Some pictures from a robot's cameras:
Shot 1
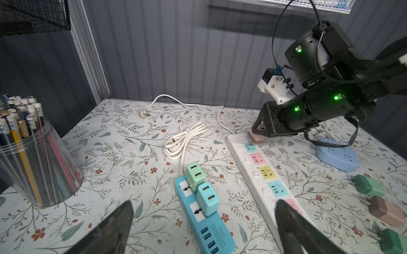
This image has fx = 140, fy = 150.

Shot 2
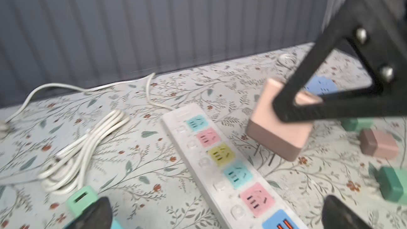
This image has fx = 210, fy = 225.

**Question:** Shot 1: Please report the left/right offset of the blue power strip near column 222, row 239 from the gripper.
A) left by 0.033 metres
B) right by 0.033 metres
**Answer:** B

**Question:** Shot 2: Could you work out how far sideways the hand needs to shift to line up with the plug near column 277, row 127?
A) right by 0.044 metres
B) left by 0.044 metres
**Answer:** A

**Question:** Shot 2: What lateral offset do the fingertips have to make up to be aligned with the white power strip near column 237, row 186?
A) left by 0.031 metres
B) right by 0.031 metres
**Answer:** B

